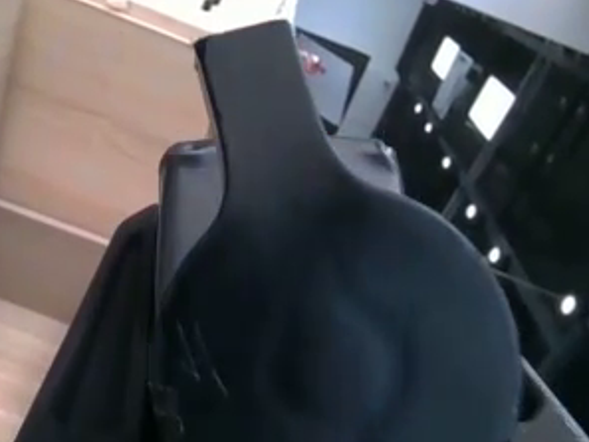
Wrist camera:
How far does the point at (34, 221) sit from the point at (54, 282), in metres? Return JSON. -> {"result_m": 0.088}
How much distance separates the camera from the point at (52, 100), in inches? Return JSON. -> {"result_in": 29.7}
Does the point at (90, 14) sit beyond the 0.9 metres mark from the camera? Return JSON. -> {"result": false}
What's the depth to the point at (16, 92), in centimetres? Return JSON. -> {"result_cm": 74.8}
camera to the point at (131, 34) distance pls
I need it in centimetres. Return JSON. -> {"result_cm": 73.1}
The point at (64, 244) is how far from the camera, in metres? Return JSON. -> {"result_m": 0.795}
